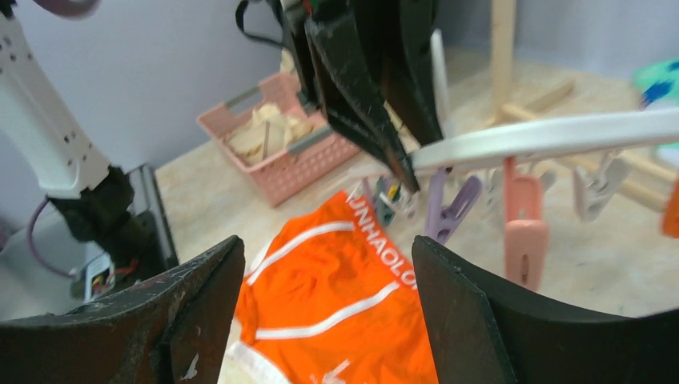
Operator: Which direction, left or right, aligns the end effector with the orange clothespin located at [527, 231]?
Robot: In the photo, the orange clothespin located at [527, 231] is found to the right of the gripper.
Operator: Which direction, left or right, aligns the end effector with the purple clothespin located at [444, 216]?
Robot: In the photo, the purple clothespin located at [444, 216] is found to the right of the gripper.
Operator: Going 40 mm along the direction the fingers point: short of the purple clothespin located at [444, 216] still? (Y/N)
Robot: Y
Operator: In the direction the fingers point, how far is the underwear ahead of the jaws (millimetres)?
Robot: The gripper's remaining advance to be level with the underwear is 59 mm.
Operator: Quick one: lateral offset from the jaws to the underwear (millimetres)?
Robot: Lining my fingers up with the underwear takes a sideways move of 7 mm to the left.
